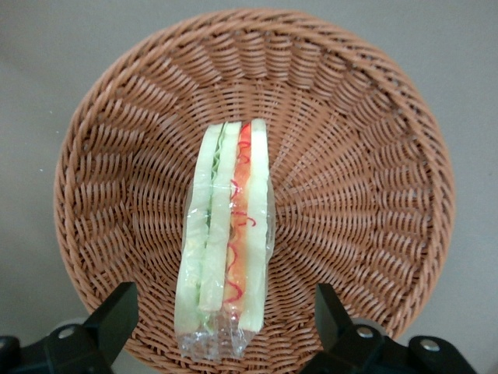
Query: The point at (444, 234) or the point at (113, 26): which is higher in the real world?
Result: The point at (444, 234) is higher.
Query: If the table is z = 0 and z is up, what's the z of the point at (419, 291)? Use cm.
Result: It's 6.1 centimeters up.
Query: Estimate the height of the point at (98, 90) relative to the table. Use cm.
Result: It's 5.3 centimeters up.
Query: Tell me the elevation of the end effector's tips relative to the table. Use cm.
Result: The tips are 11.6 centimeters up.
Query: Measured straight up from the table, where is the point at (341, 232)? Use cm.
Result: Its height is 1.5 centimeters.
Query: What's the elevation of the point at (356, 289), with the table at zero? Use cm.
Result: Its height is 2.3 centimeters.
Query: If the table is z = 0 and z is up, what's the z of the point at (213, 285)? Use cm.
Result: It's 11.8 centimeters up.
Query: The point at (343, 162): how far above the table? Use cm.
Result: It's 1.7 centimeters up.
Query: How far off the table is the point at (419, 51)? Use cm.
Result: Its height is 0.0 centimeters.
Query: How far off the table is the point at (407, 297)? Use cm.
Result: Its height is 5.8 centimeters.
